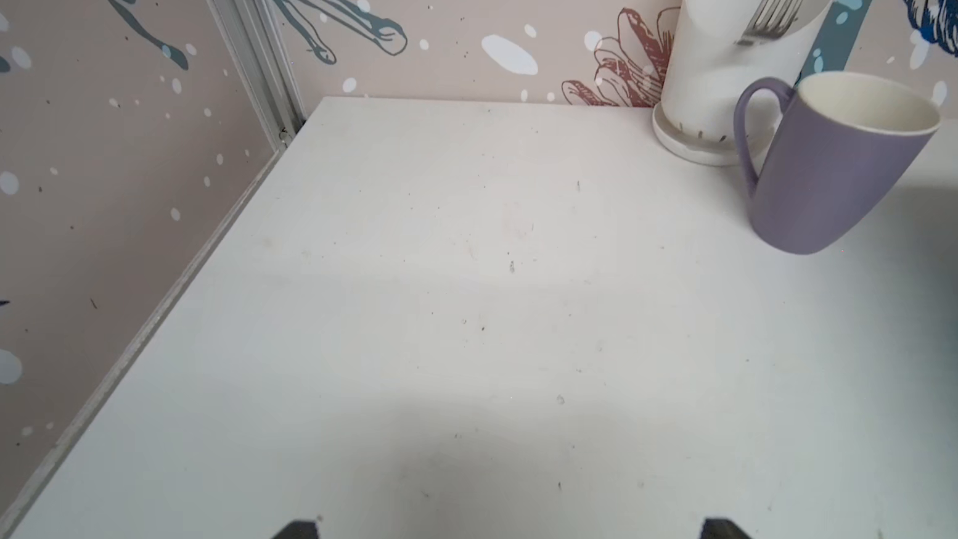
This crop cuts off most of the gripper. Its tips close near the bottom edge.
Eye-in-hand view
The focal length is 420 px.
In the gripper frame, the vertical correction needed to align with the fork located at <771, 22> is 11.9 cm up.
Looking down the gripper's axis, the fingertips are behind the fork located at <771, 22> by 26.3 cm.
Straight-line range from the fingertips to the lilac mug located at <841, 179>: 30.4 cm.
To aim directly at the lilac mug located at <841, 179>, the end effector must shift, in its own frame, up.
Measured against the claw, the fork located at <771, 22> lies right.
